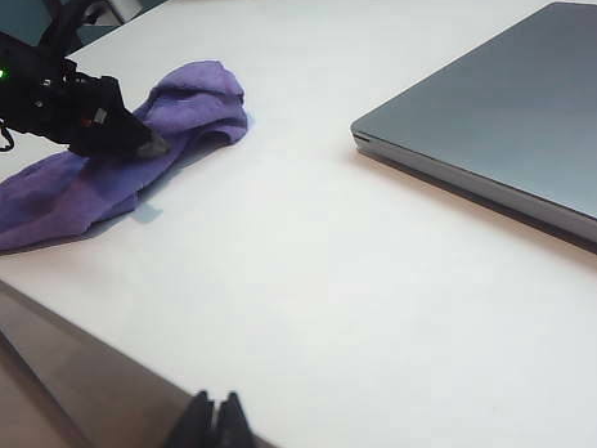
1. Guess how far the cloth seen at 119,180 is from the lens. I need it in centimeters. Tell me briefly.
From the viewpoint of this photo, the cloth seen at 119,180 is 45.9 centimeters away.
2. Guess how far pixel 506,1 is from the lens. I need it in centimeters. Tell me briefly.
From the viewpoint of this photo, pixel 506,1 is 58.0 centimeters away.
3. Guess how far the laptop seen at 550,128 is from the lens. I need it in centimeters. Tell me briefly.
From the viewpoint of this photo, the laptop seen at 550,128 is 34.9 centimeters away.
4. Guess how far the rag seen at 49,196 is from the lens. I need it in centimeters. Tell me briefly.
From the viewpoint of this photo, the rag seen at 49,196 is 49.2 centimeters away.
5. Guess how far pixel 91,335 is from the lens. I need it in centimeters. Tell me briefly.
From the viewpoint of this photo, pixel 91,335 is 34.8 centimeters away.
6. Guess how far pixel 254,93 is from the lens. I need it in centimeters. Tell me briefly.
From the viewpoint of this photo, pixel 254,93 is 58.9 centimeters away.
